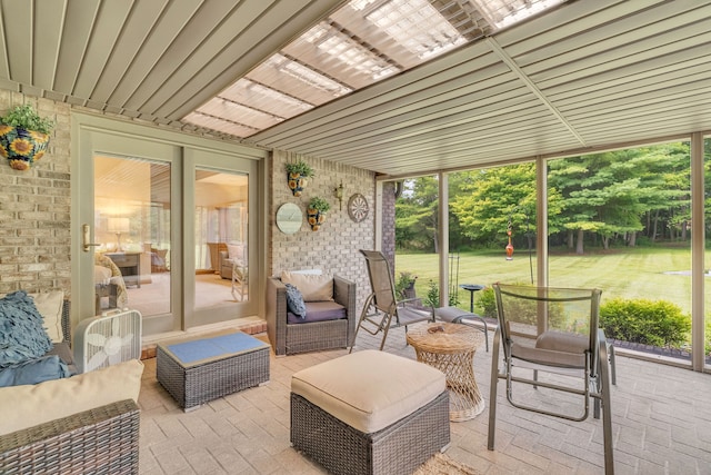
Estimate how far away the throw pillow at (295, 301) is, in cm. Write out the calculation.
Opposite edges: (290, 284), (299, 317)
Actual span ≈ 38.1 cm
Apparent span = sqrt((299 - 290)^2 + (317 - 284)^2) = 34 px
Focal length ≈ 330 px
Depth = focal length * actual span / apparent span = 330 * 38.1 / 34 = 369.8 cm
